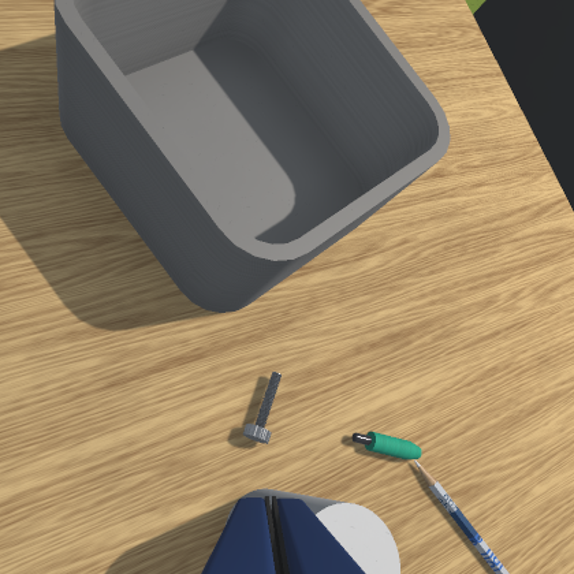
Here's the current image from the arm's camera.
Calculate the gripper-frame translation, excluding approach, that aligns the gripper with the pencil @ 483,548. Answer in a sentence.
You'd go 5 in right and 4 in down.
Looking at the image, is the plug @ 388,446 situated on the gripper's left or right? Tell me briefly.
right
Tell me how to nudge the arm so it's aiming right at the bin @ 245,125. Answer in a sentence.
Shift 0 in left and 6 in up.
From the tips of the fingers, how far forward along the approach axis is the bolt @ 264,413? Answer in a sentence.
I'd say 5 in.
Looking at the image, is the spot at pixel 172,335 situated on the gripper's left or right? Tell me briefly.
Easy: left.
